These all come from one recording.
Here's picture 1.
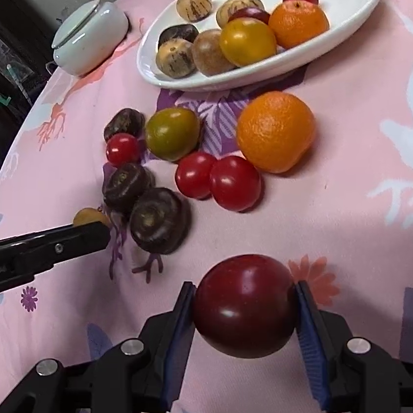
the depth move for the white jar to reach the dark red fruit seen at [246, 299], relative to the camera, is closer
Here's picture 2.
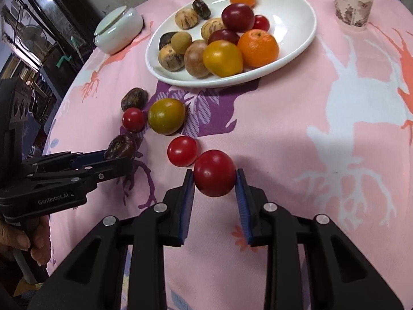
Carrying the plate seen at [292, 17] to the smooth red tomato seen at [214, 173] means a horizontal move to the left in the frame.
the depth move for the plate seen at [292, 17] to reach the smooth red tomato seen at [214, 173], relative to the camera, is closer
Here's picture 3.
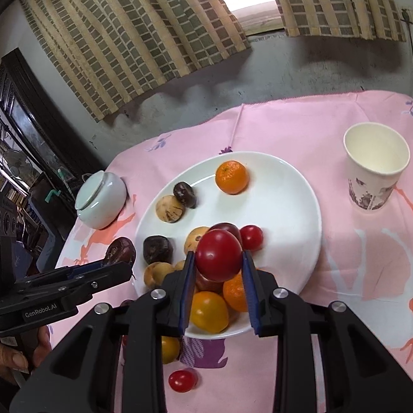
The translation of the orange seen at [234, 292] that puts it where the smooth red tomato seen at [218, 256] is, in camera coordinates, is 1.3 centimeters left, 4.9 centimeters up and 5.6 centimeters back.
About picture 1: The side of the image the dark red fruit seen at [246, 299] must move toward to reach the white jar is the left.
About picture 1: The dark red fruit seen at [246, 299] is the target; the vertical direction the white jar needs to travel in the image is down.
